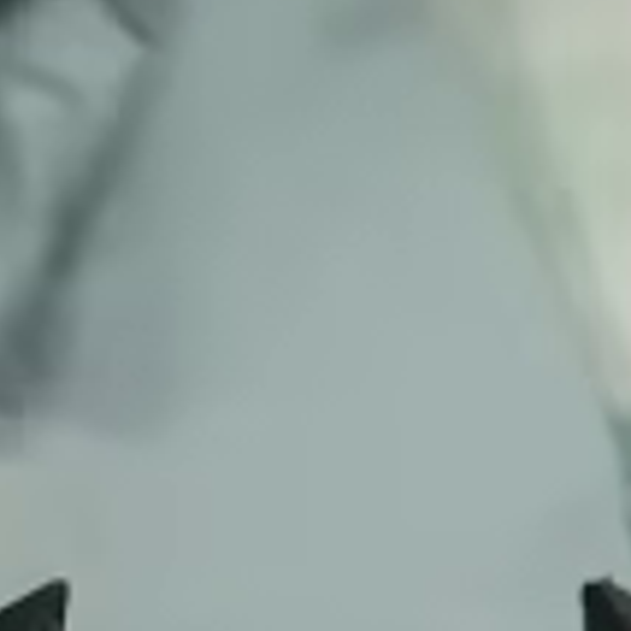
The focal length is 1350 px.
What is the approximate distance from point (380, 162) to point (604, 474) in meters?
0.086

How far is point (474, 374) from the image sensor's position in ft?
1.015

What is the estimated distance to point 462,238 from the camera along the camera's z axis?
0.303 metres

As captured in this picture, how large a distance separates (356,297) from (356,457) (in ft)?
0.131

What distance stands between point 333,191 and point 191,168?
0.132 feet

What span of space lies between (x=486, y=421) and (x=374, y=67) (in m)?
0.084

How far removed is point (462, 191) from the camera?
30.1cm

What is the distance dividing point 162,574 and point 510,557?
0.104 m

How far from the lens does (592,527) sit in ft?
0.991

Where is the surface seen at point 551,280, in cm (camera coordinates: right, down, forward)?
(5.1, -0.8, 29.5)

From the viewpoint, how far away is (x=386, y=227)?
312 mm

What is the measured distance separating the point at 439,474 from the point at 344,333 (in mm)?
41

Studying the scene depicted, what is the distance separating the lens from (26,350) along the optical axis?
1.236 feet

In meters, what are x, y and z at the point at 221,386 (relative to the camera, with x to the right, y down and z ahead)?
(-0.024, 0.018, 0.346)

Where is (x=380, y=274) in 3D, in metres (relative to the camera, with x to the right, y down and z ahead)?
(0.015, -0.010, 0.315)

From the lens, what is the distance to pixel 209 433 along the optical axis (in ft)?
1.150

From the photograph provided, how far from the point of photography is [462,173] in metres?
0.300

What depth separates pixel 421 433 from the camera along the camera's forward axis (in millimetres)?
320
